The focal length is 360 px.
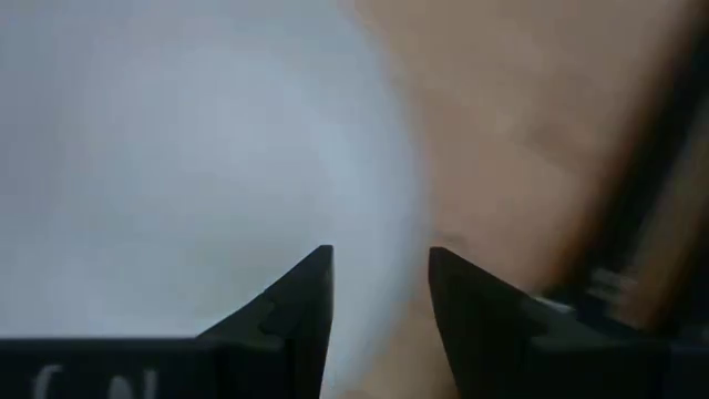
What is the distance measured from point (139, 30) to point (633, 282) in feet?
0.815

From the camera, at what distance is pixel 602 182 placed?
17.0cm

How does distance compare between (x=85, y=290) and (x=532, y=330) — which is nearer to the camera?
(x=532, y=330)

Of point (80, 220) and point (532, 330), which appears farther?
point (80, 220)

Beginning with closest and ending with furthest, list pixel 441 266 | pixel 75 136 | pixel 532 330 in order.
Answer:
pixel 532 330 → pixel 441 266 → pixel 75 136

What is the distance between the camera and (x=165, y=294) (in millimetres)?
151

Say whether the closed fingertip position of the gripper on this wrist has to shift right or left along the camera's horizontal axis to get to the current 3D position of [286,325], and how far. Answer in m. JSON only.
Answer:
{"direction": "left", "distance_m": 0.022}

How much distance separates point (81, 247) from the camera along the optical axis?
0.480ft

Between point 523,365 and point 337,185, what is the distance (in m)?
0.109

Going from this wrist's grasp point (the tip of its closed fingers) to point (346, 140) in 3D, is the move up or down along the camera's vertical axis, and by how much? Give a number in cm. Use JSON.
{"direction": "up", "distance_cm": 4.5}

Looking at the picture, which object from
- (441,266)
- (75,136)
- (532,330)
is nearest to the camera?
(532,330)

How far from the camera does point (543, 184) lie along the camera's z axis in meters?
0.169

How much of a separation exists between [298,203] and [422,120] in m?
0.067

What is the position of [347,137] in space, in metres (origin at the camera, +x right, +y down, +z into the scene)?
(-0.004, -0.028, 0.158)

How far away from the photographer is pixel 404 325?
0.163 m

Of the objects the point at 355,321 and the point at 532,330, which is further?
the point at 355,321

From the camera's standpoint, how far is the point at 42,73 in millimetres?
144

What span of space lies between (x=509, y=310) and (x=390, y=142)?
106 mm

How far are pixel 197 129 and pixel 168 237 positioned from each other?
0.047 metres

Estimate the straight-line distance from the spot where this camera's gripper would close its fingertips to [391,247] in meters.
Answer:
0.053

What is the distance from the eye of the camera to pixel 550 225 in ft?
0.555

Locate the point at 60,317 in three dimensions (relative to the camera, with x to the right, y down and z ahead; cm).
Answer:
(-12.2, 4.8, 14.6)

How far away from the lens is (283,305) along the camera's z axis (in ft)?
0.218

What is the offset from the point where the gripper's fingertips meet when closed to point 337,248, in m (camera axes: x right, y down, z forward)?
(-0.019, 0.003, 0.049)

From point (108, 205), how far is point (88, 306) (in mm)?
43

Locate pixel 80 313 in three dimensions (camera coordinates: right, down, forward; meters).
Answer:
(-0.114, 0.046, 0.147)

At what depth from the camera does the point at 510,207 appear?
0.168m
